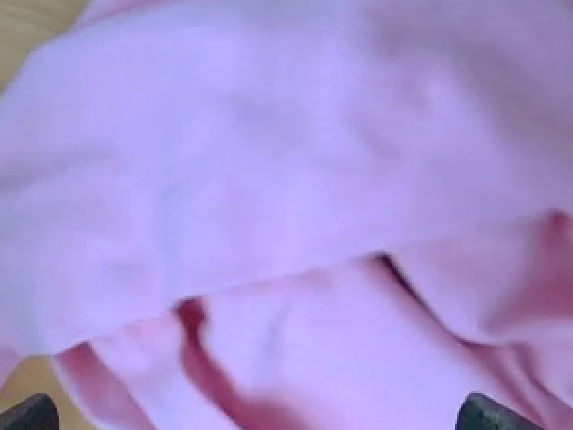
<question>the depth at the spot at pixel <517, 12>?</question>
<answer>0.230 m</answer>
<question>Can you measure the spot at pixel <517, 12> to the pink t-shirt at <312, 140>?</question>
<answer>0.069 m</answer>
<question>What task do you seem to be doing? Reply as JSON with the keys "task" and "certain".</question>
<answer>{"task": "handling a piece of cloth, perhaps to fold it or pick it up", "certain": false}</answer>
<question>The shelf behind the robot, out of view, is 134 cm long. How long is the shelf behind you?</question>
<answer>134 cm</answer>
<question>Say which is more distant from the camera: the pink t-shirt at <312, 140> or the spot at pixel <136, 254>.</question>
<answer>the spot at pixel <136, 254></answer>
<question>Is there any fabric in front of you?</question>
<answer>Yes, there is.</answer>
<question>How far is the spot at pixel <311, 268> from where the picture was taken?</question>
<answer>0.244 m</answer>
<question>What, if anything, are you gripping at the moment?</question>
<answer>Nothing appears to be gripped, as the two dark fingertips are wide apart at the bottom corners of the view.</answer>
